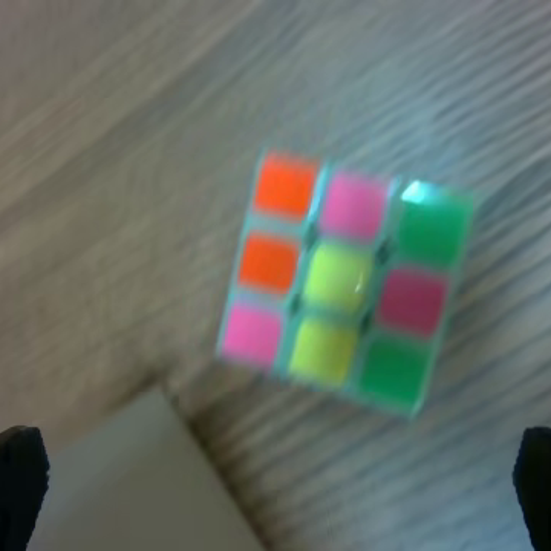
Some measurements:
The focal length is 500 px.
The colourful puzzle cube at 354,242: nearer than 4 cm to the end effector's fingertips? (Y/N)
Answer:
N
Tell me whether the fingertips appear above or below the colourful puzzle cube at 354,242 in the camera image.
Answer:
below
